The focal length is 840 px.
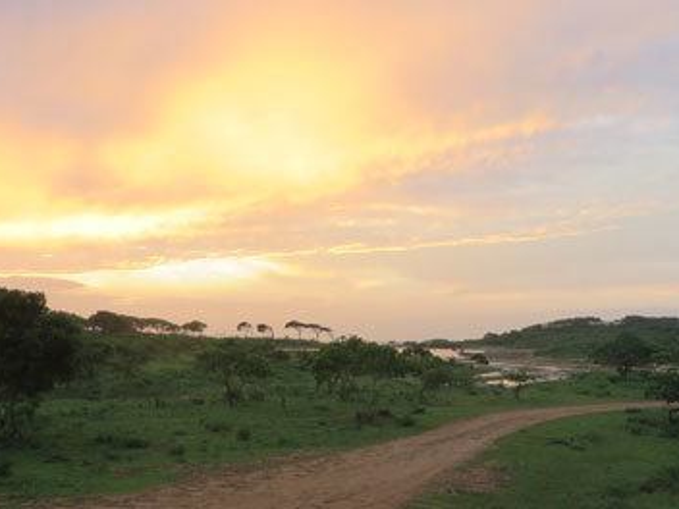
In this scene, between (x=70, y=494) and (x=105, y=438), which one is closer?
(x=70, y=494)

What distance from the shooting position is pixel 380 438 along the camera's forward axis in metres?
35.9

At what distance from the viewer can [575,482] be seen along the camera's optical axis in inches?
1010

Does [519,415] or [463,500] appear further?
[519,415]

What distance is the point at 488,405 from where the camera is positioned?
51.9 metres

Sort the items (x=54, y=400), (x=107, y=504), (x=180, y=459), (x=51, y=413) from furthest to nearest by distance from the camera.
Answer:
1. (x=54, y=400)
2. (x=51, y=413)
3. (x=180, y=459)
4. (x=107, y=504)

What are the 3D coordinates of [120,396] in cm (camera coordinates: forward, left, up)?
(5830, 1505, -976)

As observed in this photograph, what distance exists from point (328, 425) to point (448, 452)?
993cm

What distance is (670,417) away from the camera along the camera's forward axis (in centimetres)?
4227

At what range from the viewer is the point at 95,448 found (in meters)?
31.5

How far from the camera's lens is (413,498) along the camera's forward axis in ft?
71.9

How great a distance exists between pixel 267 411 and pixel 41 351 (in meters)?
14.8

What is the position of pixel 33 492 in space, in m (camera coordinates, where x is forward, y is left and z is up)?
(22.80, 8.19, -6.39)

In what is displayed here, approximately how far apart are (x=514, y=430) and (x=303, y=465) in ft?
44.9

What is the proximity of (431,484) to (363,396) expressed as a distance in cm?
3117

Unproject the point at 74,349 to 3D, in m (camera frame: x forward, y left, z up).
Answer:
(34.58, 10.79, -3.89)

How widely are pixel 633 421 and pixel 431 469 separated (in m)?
19.8

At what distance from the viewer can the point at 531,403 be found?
53.5 m

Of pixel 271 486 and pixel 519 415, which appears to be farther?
pixel 519 415

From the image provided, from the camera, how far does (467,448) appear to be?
3233 cm

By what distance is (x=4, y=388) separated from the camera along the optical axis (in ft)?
109

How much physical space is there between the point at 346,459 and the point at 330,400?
22.1 metres

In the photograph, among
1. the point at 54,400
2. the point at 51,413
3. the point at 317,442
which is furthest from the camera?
the point at 54,400
